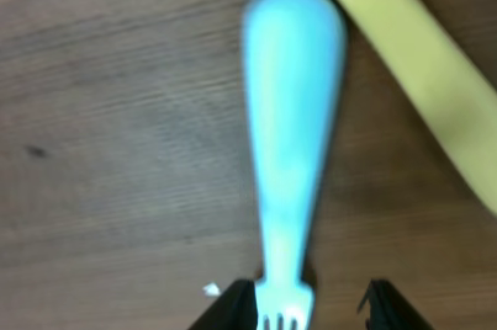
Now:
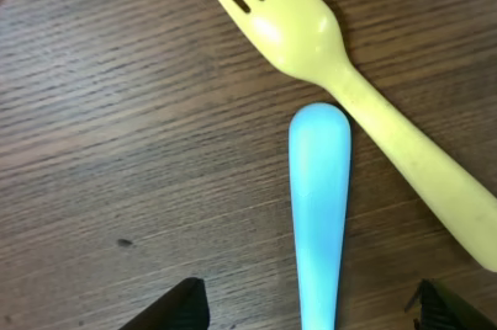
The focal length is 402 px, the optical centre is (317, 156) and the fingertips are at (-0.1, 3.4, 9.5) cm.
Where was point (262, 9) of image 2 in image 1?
out of view
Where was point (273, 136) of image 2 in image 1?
[222, 27]
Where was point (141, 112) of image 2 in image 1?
out of view
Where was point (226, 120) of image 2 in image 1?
out of view
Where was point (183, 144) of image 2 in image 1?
[85, 33]
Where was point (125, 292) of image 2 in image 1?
[48, 203]
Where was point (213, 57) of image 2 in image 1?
out of view
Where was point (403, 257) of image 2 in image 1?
[398, 189]
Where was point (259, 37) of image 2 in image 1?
out of view
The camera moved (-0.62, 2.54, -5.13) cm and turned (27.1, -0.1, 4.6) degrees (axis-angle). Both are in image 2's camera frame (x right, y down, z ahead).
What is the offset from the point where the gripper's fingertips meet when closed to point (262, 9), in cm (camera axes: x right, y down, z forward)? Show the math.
Match in image 1: out of view, so can't triangulate
Estimated depth ≈ 13.4 cm
Right of the camera = (x − centre x) × depth ÷ focal length = (262 − 317) × 13.4 ÷ 402 = -1.8 cm
Down from the camera = (y − centre y) × depth ÷ focal length = (9 − 156) × 13.4 ÷ 402 = -4.9 cm
From the fingertips = (right, down, depth) − fingertips = (-1.8, -4.9, 13.4) − (-0.1, 3.4, 9.5) = (-1.7, -8.3, 3.9) cm
Between the fingers? no
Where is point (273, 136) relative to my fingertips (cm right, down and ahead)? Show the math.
Match in image 1: (222, 27)
Lens distortion: small
With the camera's turn undone = (222, 27) rotated by (-27.1, 0.1, -4.6) degrees = (224, 229)
Disparity in y = 229 − 136 = 93 px
Pixels from centre = 229 − 156 = 73 px
Depth = (focal length × move down − pixels from centre × move ahead) ÷ disparity = (402 × 2.54 − 73 × (-5.13)) ÷ 93 = (1021.08 − (-374.49)) ÷ 93 = 1395.57 ÷ 93 = 15.0 cm
Right of the camera = (x − centre x) × depth ÷ focal length = (273 − 317) × 15.0 ÷ 402 = -1.6 cm
Down from the camera = (y − centre y) × depth ÷ focal length = (136 − 156) × 15.0 ÷ 402 = -0.7 cm
From the fingertips = (right, down, depth) − fingertips = (-1.6, -0.7, 15.0) − (-0.1, 3.4, 9.5) = (-1.5, -4.1, 5.5) cm
Between the fingers? no
